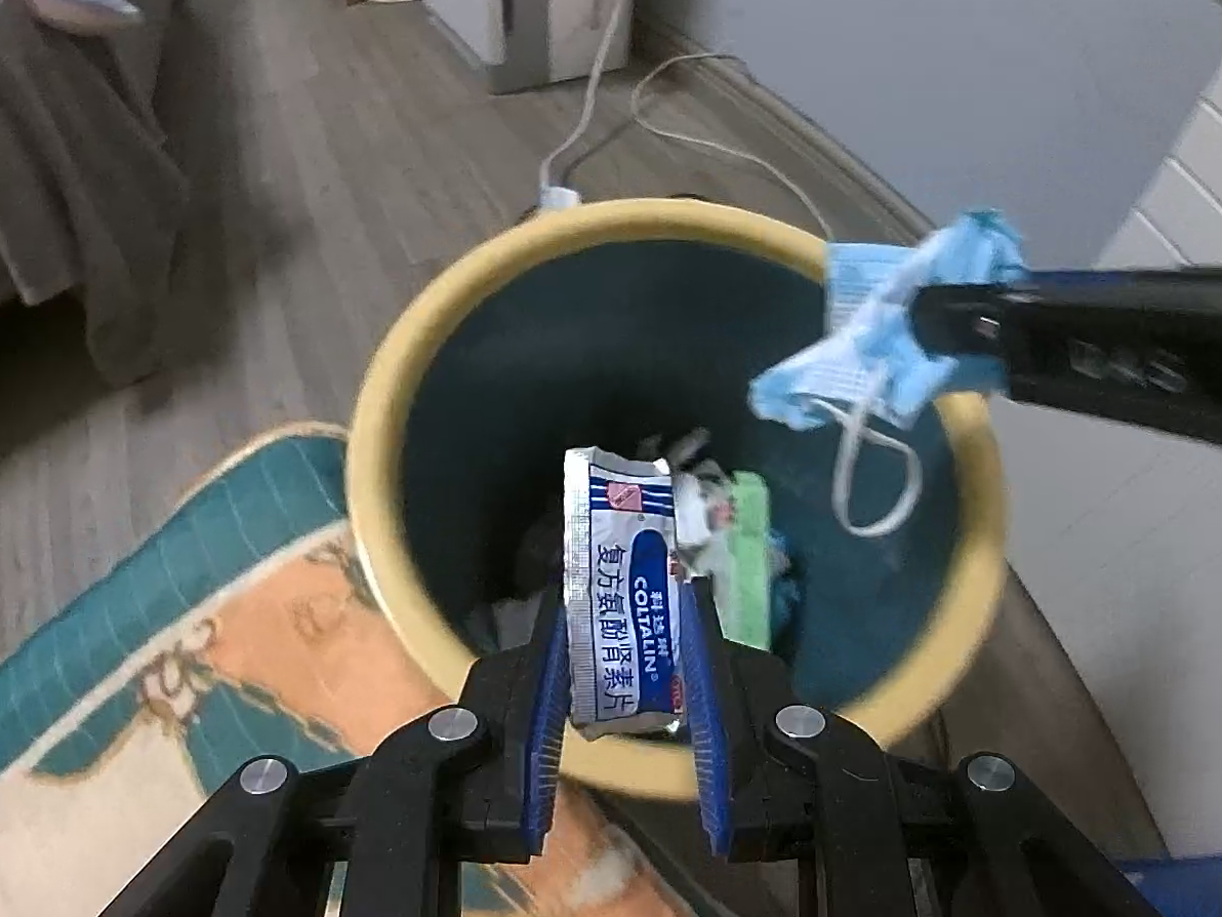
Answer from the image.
To drag the silver-and-blue medicine sachet located at (618, 592) away from the mask located at (876, 345), should I pull it rightward in the picture?
Answer: no
If the green packet located at (748, 561) were moved to exactly where the mask located at (876, 345) is, would it look bigger in the photo?
Answer: yes
Rotate this image 180 degrees: would the mask located at (876, 345) then appear higher than the green packet located at (748, 561)?
Answer: no
Subtracting the camera distance of the silver-and-blue medicine sachet located at (618, 592) from that of the green packet located at (748, 561), is the result negative or positive?
Answer: positive
If the arm picks up objects in order from the left of the image to the right, which does it grab first, the silver-and-blue medicine sachet located at (618, 592) or the mask located at (876, 345)?
Answer: the silver-and-blue medicine sachet
